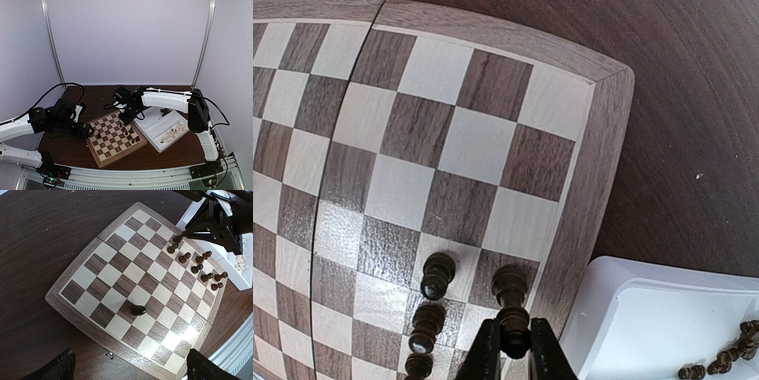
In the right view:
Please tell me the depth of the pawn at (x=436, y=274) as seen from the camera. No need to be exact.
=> 4 inches from the camera.
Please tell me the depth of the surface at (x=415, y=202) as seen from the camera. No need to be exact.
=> 5 inches from the camera.
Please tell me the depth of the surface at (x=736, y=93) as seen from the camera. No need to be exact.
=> 7 inches from the camera.
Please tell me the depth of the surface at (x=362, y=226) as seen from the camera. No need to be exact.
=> 5 inches from the camera.
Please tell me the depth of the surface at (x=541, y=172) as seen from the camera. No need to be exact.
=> 5 inches from the camera.
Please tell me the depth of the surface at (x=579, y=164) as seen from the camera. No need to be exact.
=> 5 inches from the camera.
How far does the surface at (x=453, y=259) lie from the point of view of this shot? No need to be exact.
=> Close to 5 inches.
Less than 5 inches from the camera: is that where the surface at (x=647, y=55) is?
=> no
